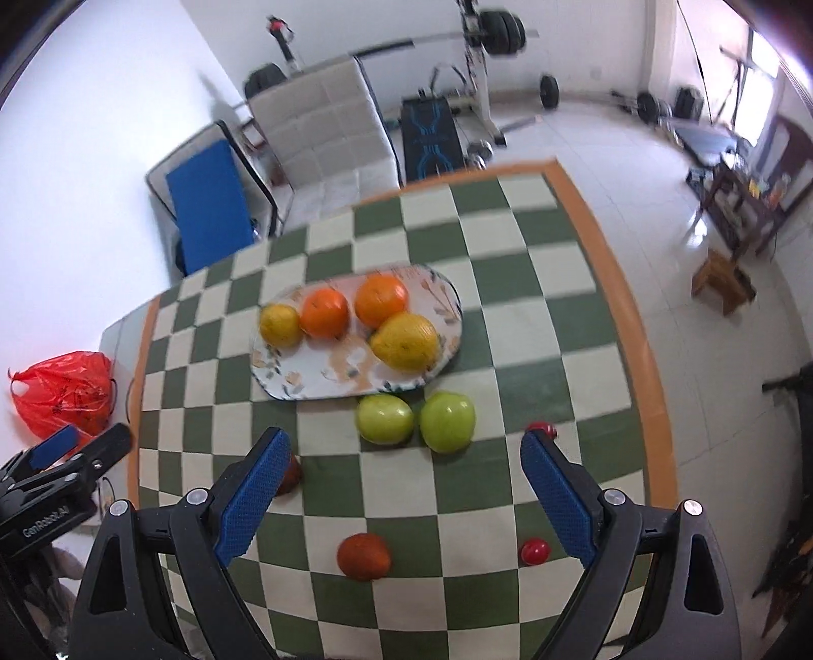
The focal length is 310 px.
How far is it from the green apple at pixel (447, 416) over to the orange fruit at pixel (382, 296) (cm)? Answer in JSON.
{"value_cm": 14.4}
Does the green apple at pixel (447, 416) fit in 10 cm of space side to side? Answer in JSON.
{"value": true}
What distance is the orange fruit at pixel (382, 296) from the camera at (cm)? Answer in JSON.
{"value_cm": 33.5}
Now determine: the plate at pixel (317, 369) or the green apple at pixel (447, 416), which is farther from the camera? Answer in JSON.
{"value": "plate"}
